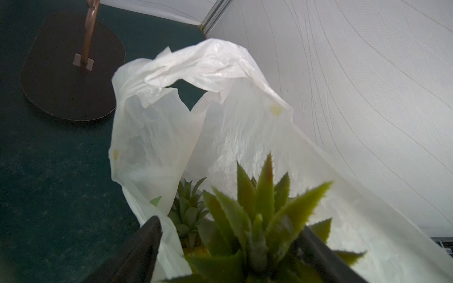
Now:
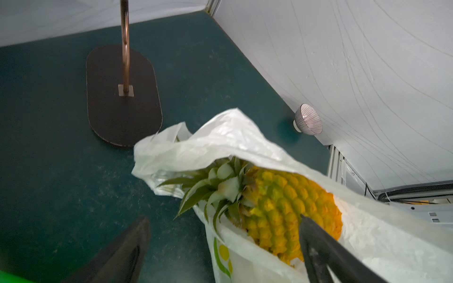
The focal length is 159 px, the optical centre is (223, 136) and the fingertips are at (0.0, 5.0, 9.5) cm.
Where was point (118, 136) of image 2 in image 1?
[56, 104]
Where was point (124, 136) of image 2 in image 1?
[65, 106]
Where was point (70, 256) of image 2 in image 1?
out of view
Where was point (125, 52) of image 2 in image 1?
[90, 18]
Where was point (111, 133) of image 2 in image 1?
[48, 98]
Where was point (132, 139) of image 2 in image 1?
[74, 112]
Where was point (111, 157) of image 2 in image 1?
[34, 126]
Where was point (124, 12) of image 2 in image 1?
out of view
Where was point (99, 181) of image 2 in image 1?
[4, 149]
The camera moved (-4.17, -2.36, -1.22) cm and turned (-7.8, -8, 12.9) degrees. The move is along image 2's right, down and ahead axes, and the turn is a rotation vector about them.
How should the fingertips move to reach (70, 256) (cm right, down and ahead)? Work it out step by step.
Match in image 1: out of view, so can't triangulate
Depth by eye ~ 20.9 cm
Right of the camera ~ -20.2 cm
Down from the camera ~ 14.8 cm
Offset = (right, down, depth) - fingertips = (-20.2, 14.8, 20.9) - (0.0, 5.0, 9.5) = (-20.2, 9.8, 11.4) cm
Between the fingers? no
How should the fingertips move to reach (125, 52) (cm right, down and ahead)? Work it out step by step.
Match in image 1: (90, 18)
Lens distortion: small
Without the rotation = (90, 18) rotated by (7.8, 8, -12.9) degrees = (90, 29)
Parallax in x = 90 - 125 = -35 px
Pixels from centre = 90 - 223 = -133 px
Depth = (focal length * move right - pixels from centre * move ahead) / parallax = (159 * (-4.17) - (-133) * (-1.22)) / (-35) = (-663.03 - 162.26) / (-35) = -825.29 / (-35) = 23.6 cm
Right of the camera ~ -14.6 cm
Down from the camera ~ -11.7 cm
Offset = (right, down, depth) - fingertips = (-14.6, -11.7, 23.6) - (0.0, 5.0, 9.5) = (-14.6, -16.7, 14.1) cm
Between the fingers? no
